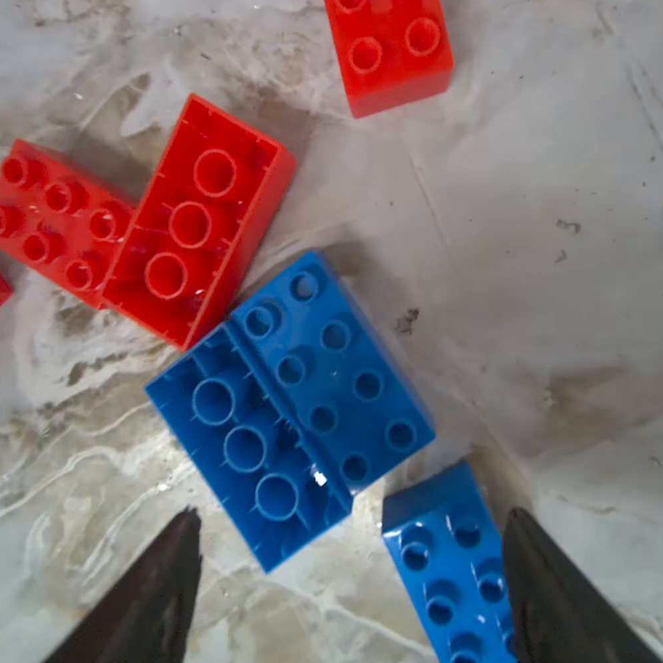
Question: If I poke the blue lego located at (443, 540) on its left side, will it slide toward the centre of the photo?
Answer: No.

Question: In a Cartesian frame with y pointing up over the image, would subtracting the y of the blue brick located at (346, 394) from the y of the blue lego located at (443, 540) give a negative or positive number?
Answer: Negative.

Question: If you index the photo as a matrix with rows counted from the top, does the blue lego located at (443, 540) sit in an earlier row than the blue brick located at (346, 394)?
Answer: No.

